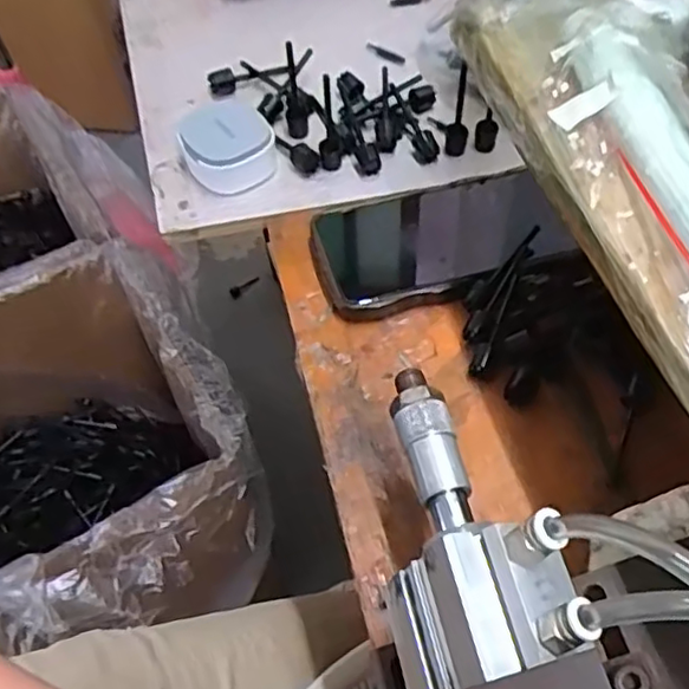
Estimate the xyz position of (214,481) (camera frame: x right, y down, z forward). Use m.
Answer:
(-0.116, 0.125, 0.648)

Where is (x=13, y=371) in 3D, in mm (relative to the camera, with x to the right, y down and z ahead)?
(-366, 34, 838)

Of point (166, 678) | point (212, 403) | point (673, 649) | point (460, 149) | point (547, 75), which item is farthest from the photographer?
point (212, 403)

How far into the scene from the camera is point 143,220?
3.637 feet

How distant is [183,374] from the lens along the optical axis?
0.720m

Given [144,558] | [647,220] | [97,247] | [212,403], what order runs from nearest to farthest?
[647,220] < [144,558] < [212,403] < [97,247]

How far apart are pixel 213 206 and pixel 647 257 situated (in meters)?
0.298

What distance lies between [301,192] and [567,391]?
0.216 metres

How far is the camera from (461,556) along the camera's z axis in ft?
0.785

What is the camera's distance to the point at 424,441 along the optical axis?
289 millimetres

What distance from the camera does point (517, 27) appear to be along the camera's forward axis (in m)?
0.331

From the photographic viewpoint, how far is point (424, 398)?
30.0cm

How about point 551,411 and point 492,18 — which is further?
point 551,411

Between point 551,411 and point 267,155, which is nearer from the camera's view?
point 551,411

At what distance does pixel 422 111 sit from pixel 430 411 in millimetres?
286

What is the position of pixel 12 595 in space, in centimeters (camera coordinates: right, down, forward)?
(-27.3, 20.9, 59.8)

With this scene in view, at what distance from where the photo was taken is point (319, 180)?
483 millimetres

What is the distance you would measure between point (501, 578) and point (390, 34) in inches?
18.77

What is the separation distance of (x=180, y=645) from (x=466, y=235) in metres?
0.376

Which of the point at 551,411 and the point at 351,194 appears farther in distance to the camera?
the point at 351,194

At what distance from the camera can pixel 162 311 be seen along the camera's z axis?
0.760 m

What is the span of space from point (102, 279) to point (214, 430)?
24.6 cm

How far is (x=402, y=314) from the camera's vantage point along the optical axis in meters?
0.413
